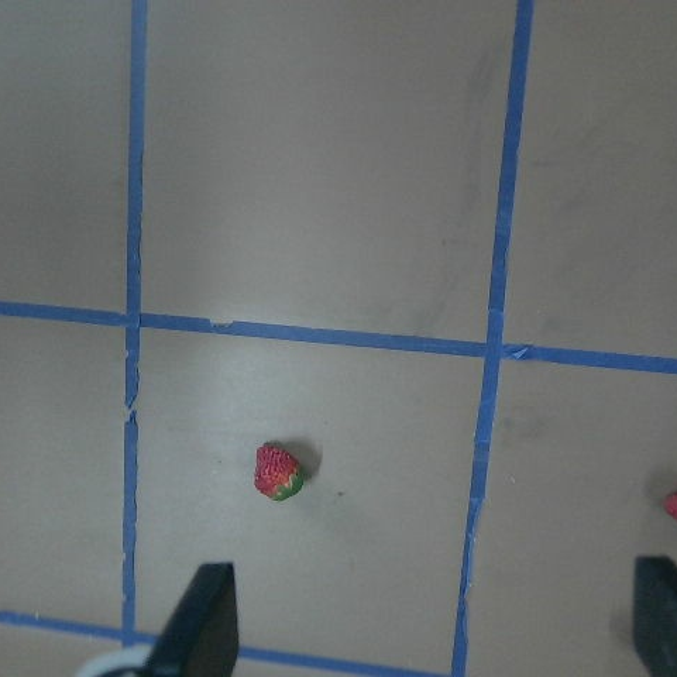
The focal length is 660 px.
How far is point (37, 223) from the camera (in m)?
0.45
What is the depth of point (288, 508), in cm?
45.7
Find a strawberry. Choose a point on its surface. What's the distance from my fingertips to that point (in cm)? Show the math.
Where the fingertips would meet: at (431, 576), depth ≈ 16.0 cm
Strawberry: at (277, 473), depth ≈ 42.5 cm
Forward = object depth − fingertip depth = 42.5 − 16.0 = 26.5 cm
Right of the fingertips ≈ -8.0 cm
Down from the fingertips ≈ 2.8 cm
Straight-line distance = √(forward² + right² + down²) = √(26.5² + (-8.0)² + 2.8²) = 27.8 cm
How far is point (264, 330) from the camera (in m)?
0.44
